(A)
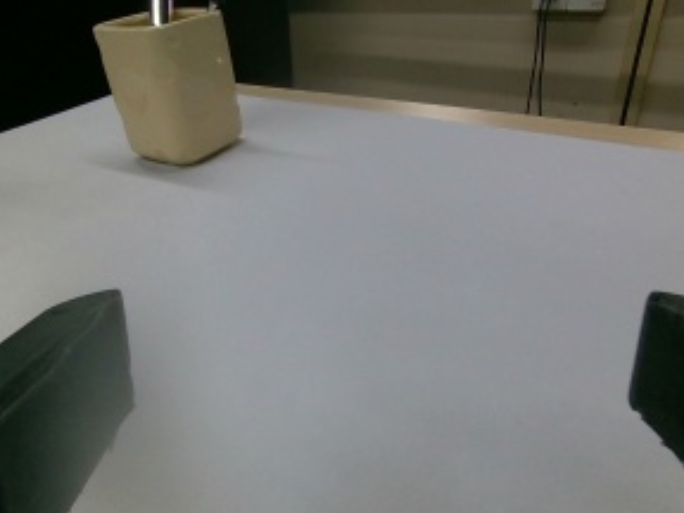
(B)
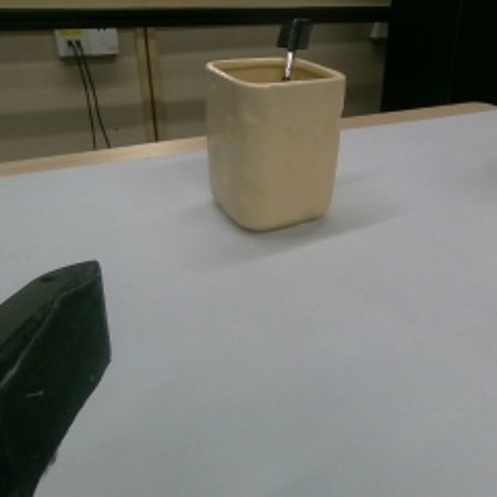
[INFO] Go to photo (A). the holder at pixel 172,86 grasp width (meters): 0.096
